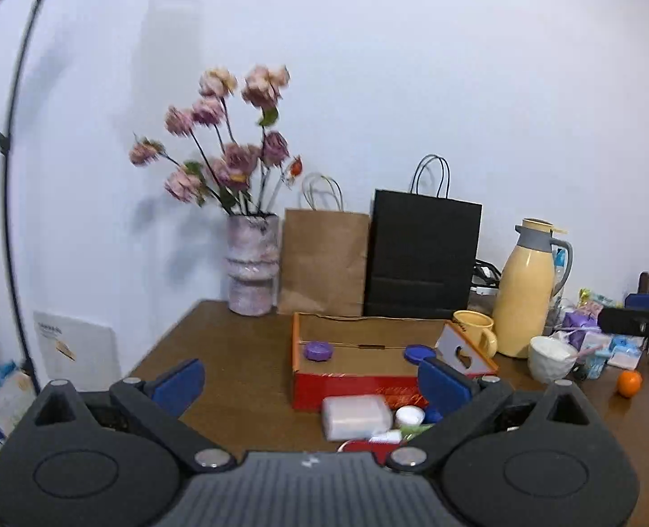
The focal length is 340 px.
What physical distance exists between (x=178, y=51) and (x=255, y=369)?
2.800 feet

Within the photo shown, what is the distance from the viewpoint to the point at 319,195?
0.833 m

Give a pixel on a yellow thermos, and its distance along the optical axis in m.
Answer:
(527, 292), 0.636 m

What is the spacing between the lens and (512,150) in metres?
0.798

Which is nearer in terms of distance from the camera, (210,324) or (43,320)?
(210,324)

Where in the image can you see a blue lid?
[420,354]

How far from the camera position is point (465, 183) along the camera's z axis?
32.40 inches

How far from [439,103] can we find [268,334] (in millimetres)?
715

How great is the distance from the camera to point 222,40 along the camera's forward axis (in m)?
0.737

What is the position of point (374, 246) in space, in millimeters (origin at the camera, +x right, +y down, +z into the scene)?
(113, -39, 755)

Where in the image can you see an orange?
(629, 383)

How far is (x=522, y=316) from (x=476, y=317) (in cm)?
11.2

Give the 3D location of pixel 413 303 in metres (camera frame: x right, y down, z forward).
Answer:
(0.211, 0.092, 0.772)

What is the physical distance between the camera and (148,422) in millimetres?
66

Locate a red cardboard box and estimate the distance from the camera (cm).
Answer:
(350,384), 44.5 cm

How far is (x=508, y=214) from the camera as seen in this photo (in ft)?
2.750

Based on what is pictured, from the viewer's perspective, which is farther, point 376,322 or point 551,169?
point 551,169

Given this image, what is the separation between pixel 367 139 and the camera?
802 millimetres

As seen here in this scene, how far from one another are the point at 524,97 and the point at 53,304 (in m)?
1.675

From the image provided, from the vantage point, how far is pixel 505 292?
681 mm

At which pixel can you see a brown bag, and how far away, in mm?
[323, 265], 801 mm

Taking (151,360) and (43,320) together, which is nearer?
(151,360)

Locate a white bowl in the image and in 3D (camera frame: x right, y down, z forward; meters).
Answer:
[550, 357], at (0.439, 0.176, 0.525)
